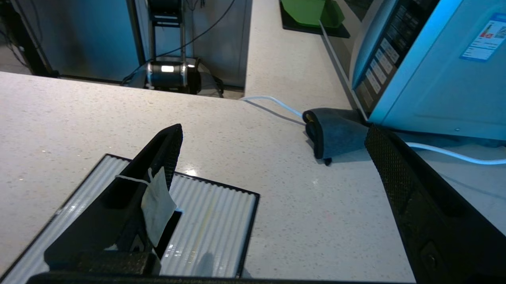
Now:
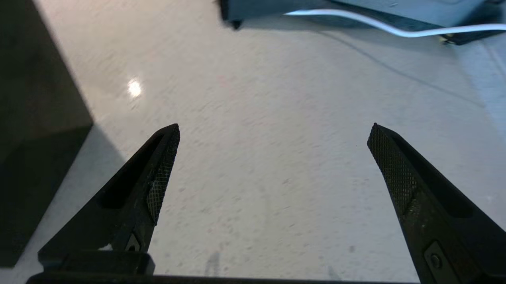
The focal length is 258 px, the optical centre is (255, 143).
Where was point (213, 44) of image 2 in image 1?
[313, 180]
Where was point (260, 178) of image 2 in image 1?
out of view
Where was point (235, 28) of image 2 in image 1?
[326, 164]
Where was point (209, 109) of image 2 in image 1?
[322, 244]
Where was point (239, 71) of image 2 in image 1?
[338, 204]
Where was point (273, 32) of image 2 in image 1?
[358, 162]
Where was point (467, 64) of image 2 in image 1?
out of view
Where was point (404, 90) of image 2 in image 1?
[492, 208]
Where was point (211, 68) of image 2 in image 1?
[316, 203]
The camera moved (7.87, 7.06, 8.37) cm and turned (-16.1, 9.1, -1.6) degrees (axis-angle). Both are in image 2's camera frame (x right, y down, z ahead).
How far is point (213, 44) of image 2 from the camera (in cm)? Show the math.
In image 1: (313, 180)
Lens distortion: small
Without the rotation = (313, 180) rotated by (16.1, -9.1, 1.6) degrees = (271, 108)
Disparity in y = 108 - 44 = 64 px
Pixels from centre = 108 - 143 = -35 px
Depth = (focal length * move down - pixels from centre * move ahead) / disparity = (258 * 7.06 - (-35) * 8.37) / 64 = (1821.48 - (-292.95)) / 64 = 2114.43 / 64 = 33.0 cm
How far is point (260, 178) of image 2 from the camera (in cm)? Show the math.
In image 1: out of view, so can't triangulate
Depth ≈ 26.1 cm
